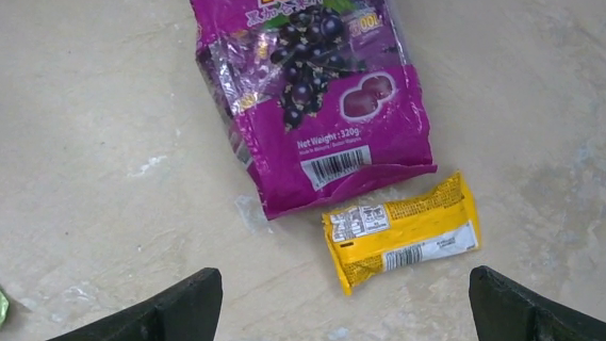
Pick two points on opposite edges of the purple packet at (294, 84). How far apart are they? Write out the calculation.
Physical size ≈ 12.9 cm
Edge pixels: (218, 108), (405, 50)
Size in pixels = √((405 − 218)² + (108 − 50)²) = 196 px
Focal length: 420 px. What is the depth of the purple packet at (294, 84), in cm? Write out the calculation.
Distance from the camera = focal length × physical size / size in pixels = 420 × 12.9 / 196 = 27.6 cm
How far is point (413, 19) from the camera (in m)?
0.341
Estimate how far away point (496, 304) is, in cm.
12.3
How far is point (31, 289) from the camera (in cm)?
29.0
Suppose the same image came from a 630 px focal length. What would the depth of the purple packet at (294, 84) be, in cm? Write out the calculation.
Distance from the camera = focal length × physical size / size in pixels = 630 × 12.9 / 196 = 41.5 cm
